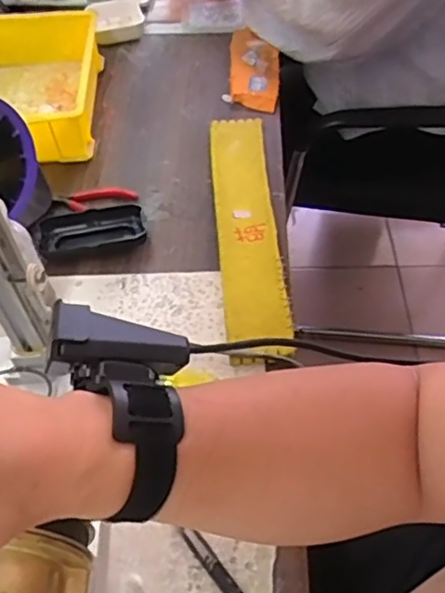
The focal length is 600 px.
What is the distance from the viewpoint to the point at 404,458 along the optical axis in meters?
0.341

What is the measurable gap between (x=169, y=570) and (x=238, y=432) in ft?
0.696

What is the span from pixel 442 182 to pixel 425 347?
1.511ft

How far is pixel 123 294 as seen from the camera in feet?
2.042

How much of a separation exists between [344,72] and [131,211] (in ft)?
1.370

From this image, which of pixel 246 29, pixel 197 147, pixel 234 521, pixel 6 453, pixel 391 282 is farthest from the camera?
pixel 391 282

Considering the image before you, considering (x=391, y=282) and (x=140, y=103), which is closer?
(x=140, y=103)

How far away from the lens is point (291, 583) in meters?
0.446

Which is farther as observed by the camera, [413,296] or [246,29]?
[413,296]

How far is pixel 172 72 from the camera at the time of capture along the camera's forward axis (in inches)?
32.60

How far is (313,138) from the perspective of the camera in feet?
3.045

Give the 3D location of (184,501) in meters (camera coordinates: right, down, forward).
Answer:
(-0.018, 0.100, 0.301)

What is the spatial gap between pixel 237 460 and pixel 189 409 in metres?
0.035

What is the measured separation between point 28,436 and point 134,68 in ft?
2.311

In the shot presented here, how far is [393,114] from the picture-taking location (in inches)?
34.93

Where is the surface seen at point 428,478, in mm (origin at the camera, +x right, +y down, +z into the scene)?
(119, 105, 346)

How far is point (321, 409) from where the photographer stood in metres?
0.330

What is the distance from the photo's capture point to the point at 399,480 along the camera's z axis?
0.344 meters

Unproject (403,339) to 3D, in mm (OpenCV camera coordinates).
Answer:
(414, 97, 1351)

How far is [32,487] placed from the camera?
0.830ft

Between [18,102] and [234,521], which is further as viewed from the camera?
[18,102]

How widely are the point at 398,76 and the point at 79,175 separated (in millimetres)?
478

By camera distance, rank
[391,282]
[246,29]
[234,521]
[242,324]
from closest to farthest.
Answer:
[234,521]
[242,324]
[246,29]
[391,282]
